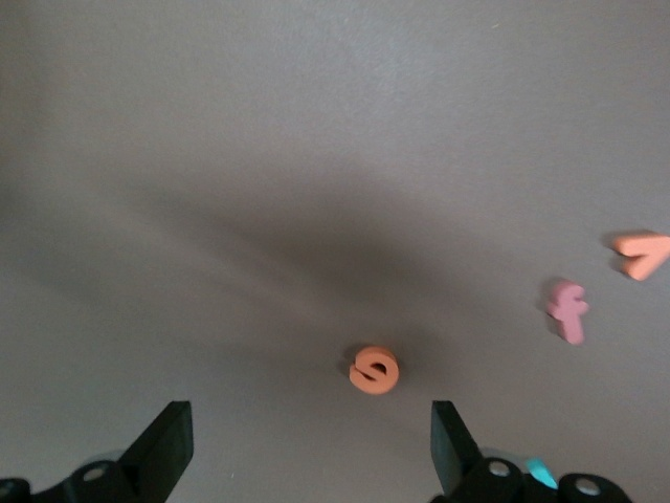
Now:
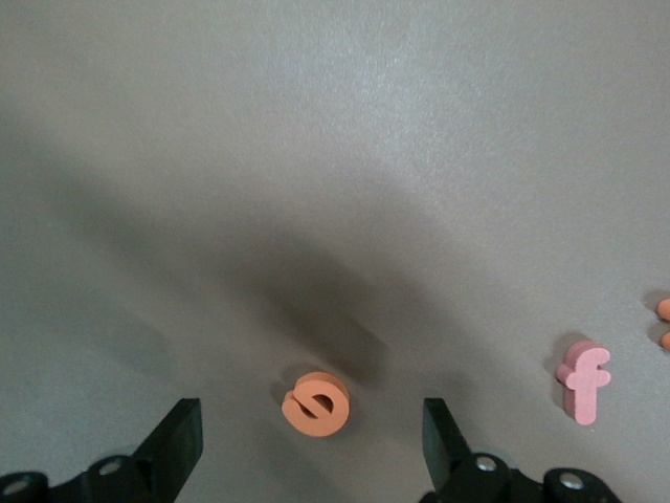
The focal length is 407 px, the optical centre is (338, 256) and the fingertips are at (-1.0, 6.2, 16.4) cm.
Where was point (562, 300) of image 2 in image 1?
[538, 254]
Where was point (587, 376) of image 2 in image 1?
[570, 308]
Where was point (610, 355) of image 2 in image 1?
[585, 289]
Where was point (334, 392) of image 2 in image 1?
[385, 359]
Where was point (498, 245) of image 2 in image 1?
[474, 213]
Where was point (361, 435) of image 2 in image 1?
[413, 386]
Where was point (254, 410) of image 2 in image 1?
[329, 383]
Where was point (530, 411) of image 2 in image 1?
[534, 342]
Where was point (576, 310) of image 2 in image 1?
[551, 260]
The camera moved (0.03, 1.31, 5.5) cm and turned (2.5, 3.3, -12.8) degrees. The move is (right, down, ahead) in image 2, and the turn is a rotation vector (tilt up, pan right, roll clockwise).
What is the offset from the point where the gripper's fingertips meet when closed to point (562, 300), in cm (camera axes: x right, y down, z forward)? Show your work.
Match in image 1: (538, 254)
Lens distortion: small
Corrected for the turn = (538, 254) rotated by (-2.5, -3.3, 12.8) degrees = (504, 312)
Parallax in x = 504 − 562 = -58 px
Pixels from centre = 504 − 338 = 166 px
Depth = (focal length × move right − pixels from centre × move ahead) ÷ parallax = (407 × 0.03 − 166 × 5.5) ÷ (-58) = (12.21 − 913) ÷ (-58) = -900.79 ÷ (-58) = 15.5 cm
Right of the camera = (x − centre x) × depth ÷ focal length = (562 − 338) × 15.5 ÷ 407 = 8.5 cm
Down from the camera = (y − centre y) × depth ÷ focal length = (300 − 256) × 15.5 ÷ 407 = 1.7 cm
From the fingertips = (right, down, depth) − fingertips = (8.5, 1.7, 15.5) − (-1.0, 6.2, 16.4) = (9.5, -4.5, -0.9) cm
Would the fingertips close on that exact spot? no
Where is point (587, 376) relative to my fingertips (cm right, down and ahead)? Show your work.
Match in image 1: (570, 308)
Lens distortion: small
Corrected for the turn = (570, 308) rotated by (-2.5, -3.3, 12.8) degrees = (523, 371)
Parallax in x = 523 − 587 = -64 px
Pixels from centre = 523 − 338 = 185 px
Depth = (focal length × move right − pixels from centre × move ahead) ÷ parallax = (407 × 0.03 − 185 × 5.5) ÷ (-64) = (12.21 − 1017.5) ÷ (-64) = -1005.29 ÷ (-64) = 15.7 cm
Right of the camera = (x − centre x) × depth ÷ focal length = (587 − 338) × 15.7 ÷ 407 = 9.6 cm
Down from the camera = (y − centre y) × depth ÷ focal length = (376 − 256) × 15.7 ÷ 407 = 4.6 cm
From the fingertips = (right, down, depth) − fingertips = (9.6, 4.6, 15.7) − (-1.0, 6.2, 16.4) = (10.6, -1.6, -0.7) cm
Would the fingertips close on that exact spot? no
